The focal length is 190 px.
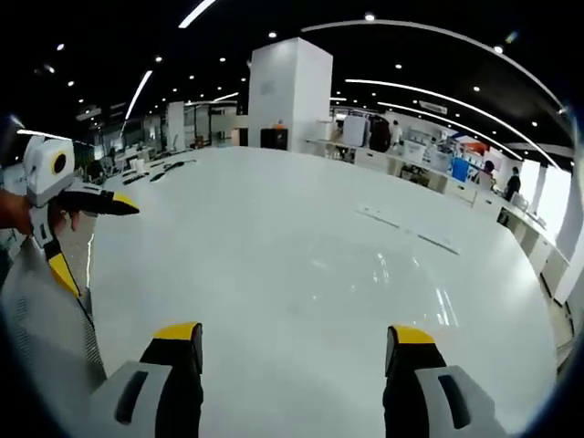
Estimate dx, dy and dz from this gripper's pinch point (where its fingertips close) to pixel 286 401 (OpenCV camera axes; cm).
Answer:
(-1.7, 9.5, -0.1)

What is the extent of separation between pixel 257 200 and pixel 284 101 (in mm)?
2499

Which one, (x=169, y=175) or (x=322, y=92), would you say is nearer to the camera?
(x=169, y=175)

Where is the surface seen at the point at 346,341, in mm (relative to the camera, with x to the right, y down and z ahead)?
(59, 118, 185)

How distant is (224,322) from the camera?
7.76 inches

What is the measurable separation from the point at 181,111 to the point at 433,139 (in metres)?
8.440

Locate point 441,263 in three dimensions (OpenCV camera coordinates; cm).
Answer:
(30.3, 5.7, 30.5)

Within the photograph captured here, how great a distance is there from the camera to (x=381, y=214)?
0.474 metres

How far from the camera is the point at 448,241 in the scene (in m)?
0.380

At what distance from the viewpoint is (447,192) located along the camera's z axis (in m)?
1.627

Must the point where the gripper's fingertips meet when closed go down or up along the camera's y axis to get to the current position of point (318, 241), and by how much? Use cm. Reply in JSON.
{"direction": "up", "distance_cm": 4.4}

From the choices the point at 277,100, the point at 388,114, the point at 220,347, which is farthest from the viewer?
the point at 388,114

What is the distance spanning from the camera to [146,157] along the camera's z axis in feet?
11.523

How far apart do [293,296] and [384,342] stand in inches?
5.12

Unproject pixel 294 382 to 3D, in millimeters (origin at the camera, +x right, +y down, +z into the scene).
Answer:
(1, 140, 144)

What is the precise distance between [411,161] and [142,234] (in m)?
2.414

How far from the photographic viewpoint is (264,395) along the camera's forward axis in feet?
0.427

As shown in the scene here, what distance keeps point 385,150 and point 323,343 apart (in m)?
2.459

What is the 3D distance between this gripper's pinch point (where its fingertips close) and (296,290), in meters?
0.123

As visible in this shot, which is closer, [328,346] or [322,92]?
[328,346]

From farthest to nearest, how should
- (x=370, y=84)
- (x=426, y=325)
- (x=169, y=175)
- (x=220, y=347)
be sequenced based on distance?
(x=370, y=84), (x=169, y=175), (x=426, y=325), (x=220, y=347)

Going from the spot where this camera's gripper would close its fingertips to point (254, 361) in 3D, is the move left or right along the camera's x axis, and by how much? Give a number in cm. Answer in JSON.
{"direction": "left", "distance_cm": 5.0}

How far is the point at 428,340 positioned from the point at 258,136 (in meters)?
3.195

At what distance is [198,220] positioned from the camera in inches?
15.55

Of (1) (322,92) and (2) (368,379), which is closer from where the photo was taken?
(2) (368,379)

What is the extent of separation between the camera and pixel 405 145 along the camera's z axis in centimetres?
178.6

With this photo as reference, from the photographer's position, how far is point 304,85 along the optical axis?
84.10 inches
